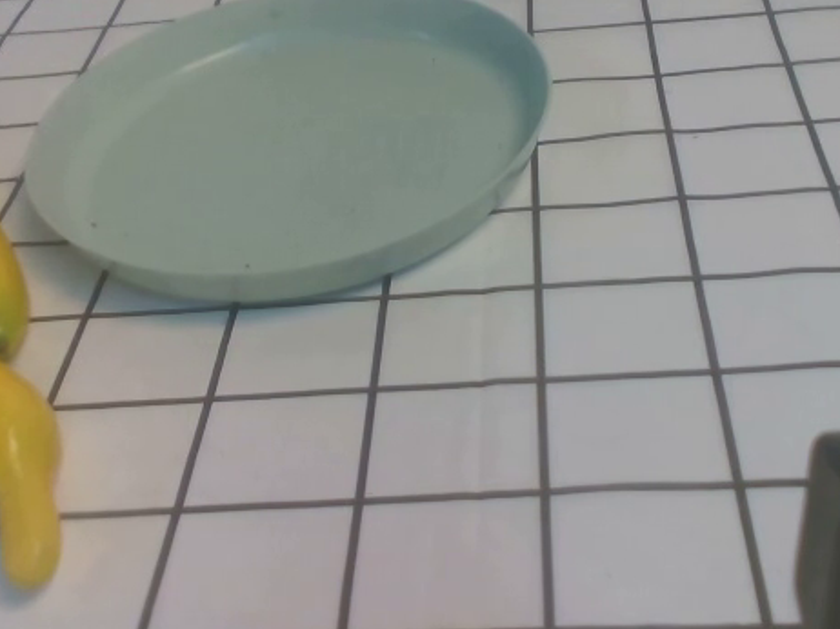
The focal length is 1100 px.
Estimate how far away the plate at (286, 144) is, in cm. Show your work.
Actual span ~ 17.7 cm
Edge pixels: (33, 204), (550, 85)
Span in the image = sqrt((550 - 33)**2 + (204 - 85)**2) = 531 px
Depth = focal length * actual span / span in the image = 1100 * 17.7 / 531 = 36.7 cm
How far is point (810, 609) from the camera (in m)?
0.117
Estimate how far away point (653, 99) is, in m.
0.394
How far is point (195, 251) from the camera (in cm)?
35.5
